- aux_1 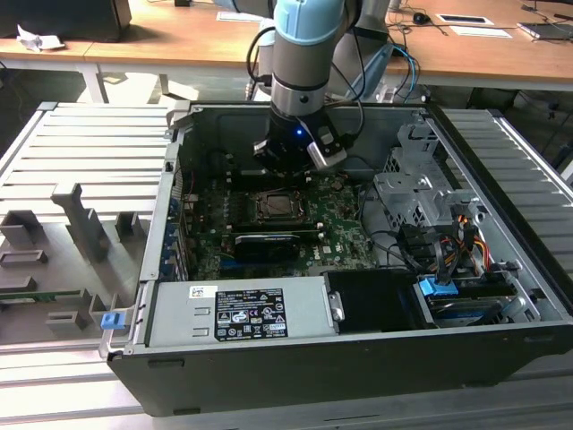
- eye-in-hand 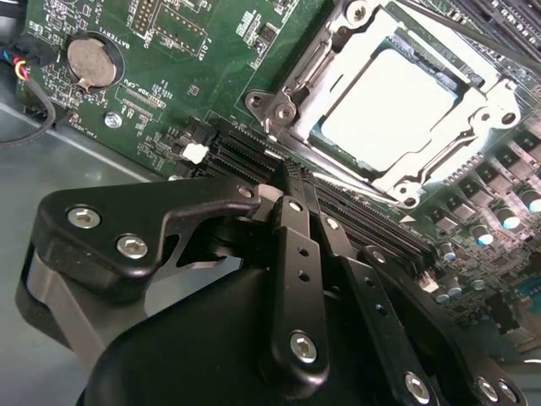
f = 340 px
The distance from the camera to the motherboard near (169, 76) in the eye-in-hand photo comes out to 0.14 m.
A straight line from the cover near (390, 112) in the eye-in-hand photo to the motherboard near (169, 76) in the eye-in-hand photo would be 0.10 m long.
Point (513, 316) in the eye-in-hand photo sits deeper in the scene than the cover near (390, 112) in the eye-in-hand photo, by 0.06 m.
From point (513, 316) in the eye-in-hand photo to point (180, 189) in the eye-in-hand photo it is 0.21 m.
